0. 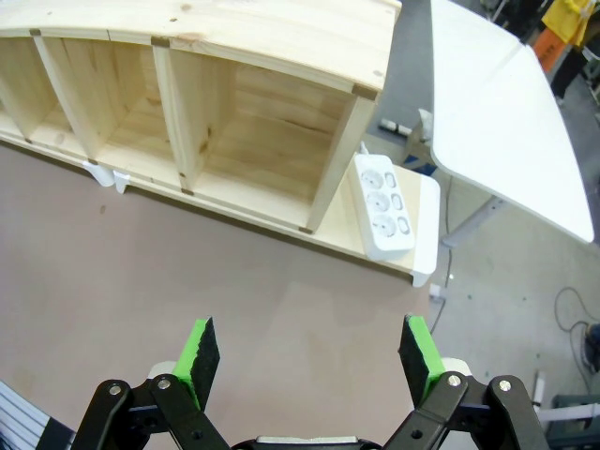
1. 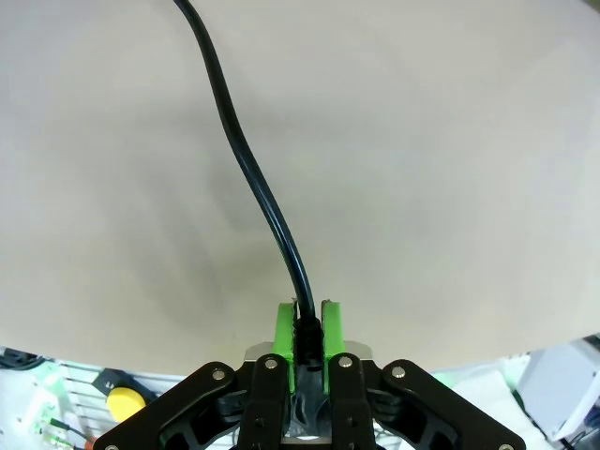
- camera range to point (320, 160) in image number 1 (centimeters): 22.8
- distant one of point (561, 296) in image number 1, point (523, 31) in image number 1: point (561, 296) in image number 1
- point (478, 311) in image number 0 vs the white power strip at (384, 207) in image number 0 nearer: white power strip at (384, 207) in image number 0
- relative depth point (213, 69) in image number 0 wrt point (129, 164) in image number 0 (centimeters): -8.9
